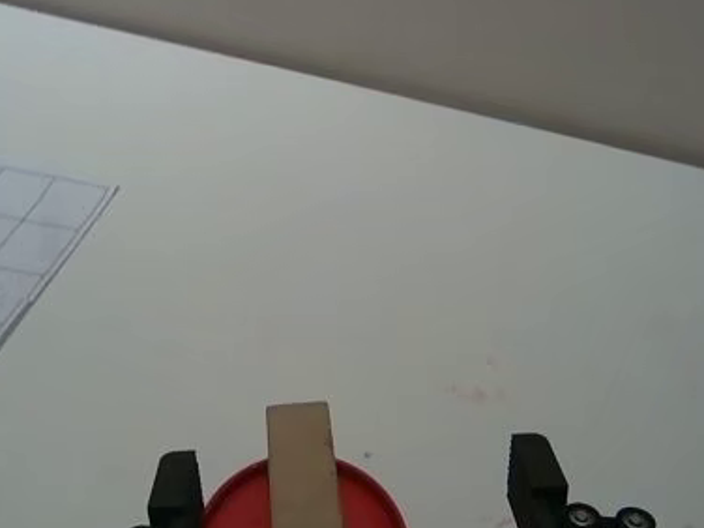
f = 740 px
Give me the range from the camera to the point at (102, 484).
23.2 centimetres

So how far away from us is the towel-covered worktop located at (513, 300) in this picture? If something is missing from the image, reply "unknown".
unknown

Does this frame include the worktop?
Yes

